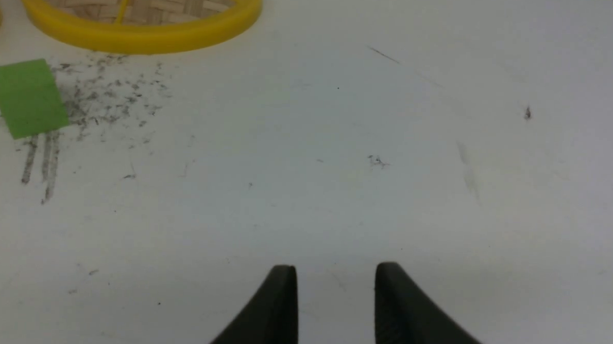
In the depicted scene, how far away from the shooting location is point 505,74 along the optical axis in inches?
16.26

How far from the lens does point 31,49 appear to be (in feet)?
1.260

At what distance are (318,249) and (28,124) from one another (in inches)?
8.01

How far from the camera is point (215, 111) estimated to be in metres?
0.343

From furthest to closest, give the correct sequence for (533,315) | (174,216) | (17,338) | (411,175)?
(411,175) > (174,216) > (533,315) > (17,338)

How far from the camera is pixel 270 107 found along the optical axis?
0.351 meters

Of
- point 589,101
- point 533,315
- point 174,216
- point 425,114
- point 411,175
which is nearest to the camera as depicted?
point 533,315

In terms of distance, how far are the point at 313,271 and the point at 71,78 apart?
9.68 inches

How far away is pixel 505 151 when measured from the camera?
1.094 ft

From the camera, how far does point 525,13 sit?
0.513m

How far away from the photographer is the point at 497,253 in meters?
0.266

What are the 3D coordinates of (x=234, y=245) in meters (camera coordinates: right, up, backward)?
(-0.040, -0.040, -0.257)

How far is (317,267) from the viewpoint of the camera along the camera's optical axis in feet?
0.820

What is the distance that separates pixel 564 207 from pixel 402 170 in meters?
0.104

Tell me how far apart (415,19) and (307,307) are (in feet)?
1.149

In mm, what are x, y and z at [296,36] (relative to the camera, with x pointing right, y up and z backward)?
(-9, 126, -434)

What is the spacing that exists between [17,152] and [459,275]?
276 millimetres

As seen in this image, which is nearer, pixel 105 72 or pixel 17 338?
pixel 17 338

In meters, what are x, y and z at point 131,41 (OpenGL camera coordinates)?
(-0.140, 0.104, -0.380)

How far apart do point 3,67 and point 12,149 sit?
0.175ft

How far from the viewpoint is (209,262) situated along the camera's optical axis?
0.248 m

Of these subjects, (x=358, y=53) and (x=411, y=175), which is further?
(x=358, y=53)

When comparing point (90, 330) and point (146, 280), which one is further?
point (146, 280)
